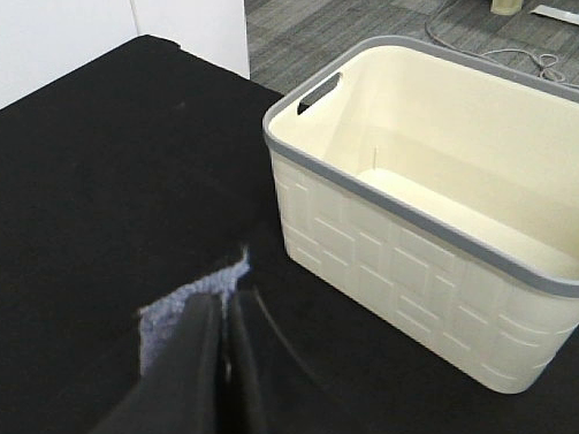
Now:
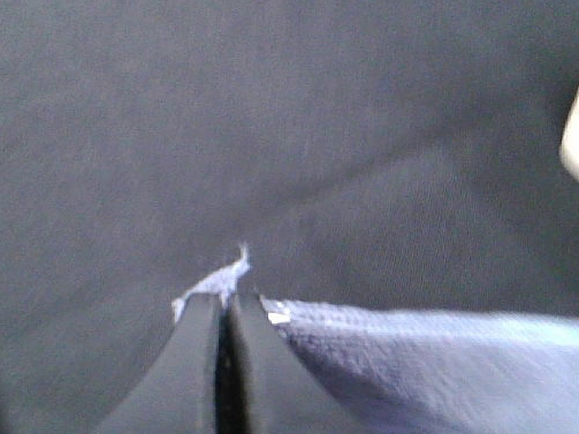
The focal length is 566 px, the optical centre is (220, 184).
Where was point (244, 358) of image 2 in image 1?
on the gripper
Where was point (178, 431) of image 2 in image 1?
on the gripper
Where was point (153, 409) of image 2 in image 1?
on the gripper
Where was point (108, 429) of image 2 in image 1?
on the gripper
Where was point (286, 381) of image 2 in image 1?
on the gripper
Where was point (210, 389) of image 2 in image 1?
on the gripper
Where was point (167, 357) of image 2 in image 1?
on the gripper
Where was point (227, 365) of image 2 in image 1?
on the gripper
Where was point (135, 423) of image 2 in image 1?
on the gripper
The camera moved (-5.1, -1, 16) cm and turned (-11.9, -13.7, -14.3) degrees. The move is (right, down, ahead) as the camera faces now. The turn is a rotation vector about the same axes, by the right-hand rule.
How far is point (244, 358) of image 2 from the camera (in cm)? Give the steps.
Match in image 1: it moves with the camera, so can't triangulate
Depth ≈ 9.1 cm
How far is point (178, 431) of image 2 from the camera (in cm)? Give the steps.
Match in image 1: it moves with the camera, so can't triangulate
Depth ≈ 7.0 cm
